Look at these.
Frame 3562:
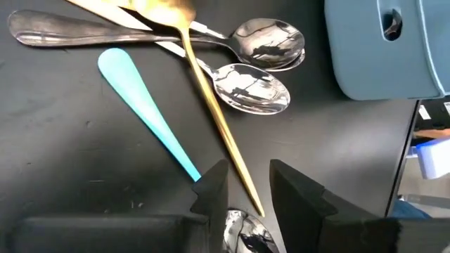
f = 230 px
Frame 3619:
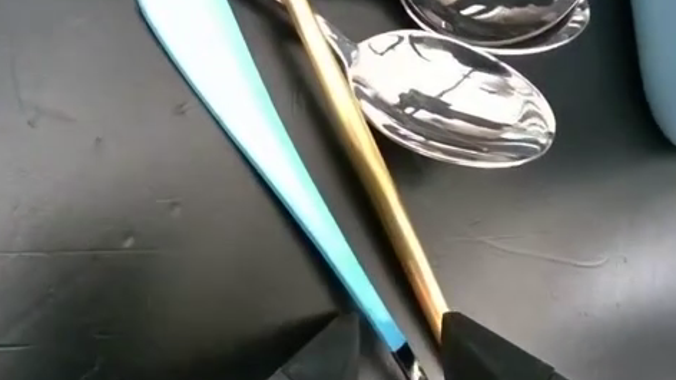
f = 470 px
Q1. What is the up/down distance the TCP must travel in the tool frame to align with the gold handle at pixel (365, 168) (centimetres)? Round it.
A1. 4 centimeters up

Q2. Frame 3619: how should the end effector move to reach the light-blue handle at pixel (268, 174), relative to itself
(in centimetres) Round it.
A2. 3 centimeters left, 4 centimeters up, 0 centimeters back

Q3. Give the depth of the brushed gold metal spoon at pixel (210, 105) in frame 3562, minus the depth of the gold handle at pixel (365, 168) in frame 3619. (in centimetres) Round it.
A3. 3 centimeters

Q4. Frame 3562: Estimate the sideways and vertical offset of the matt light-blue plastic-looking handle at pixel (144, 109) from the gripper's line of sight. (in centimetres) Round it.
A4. 5 centimeters left, 2 centimeters up

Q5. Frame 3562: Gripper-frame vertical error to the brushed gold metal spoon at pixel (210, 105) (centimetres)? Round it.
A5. 2 centimeters up

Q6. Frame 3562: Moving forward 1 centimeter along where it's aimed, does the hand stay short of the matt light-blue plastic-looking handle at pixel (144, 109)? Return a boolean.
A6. true

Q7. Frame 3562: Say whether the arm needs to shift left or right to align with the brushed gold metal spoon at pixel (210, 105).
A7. left

